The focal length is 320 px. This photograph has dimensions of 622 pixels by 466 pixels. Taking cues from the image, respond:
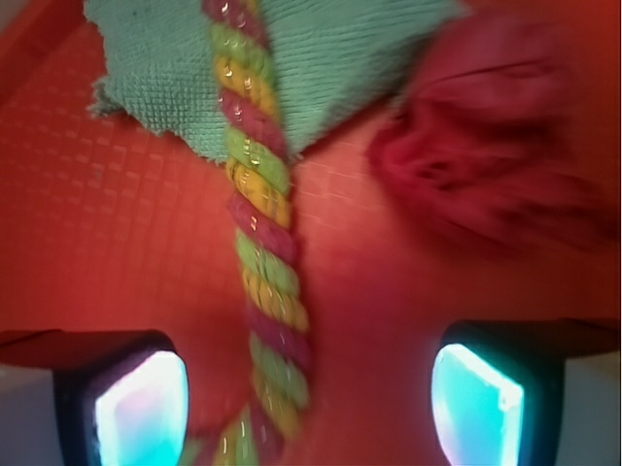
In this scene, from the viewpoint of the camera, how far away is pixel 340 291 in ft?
0.354

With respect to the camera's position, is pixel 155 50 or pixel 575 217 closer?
pixel 575 217

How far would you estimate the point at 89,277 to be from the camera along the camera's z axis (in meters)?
0.128

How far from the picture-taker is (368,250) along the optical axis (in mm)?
106

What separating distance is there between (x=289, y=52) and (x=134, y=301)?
4.20 inches

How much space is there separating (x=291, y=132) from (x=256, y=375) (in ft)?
0.258

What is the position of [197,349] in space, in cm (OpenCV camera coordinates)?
(-3.7, 4.2, 12.0)

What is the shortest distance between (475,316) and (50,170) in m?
0.173

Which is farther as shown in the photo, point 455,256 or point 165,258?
point 165,258

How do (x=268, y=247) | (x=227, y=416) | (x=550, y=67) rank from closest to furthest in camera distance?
1. (x=550, y=67)
2. (x=268, y=247)
3. (x=227, y=416)

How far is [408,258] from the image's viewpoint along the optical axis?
10.3 cm

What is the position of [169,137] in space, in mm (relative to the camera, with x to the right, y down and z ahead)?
(-47, -37, 117)

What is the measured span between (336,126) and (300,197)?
26 mm

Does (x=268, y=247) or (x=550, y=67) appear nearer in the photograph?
(x=550, y=67)

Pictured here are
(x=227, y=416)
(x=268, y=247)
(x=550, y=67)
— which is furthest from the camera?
(x=227, y=416)

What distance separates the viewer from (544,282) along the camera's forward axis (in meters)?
0.096

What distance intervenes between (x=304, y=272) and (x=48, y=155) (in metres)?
0.120

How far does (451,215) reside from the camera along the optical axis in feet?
0.226

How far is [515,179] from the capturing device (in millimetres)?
65

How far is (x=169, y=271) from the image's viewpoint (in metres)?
0.121

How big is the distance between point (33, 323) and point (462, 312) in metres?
0.178

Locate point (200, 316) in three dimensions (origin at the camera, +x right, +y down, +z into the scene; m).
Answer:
(-0.036, 0.029, 0.119)

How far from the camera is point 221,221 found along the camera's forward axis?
0.115m
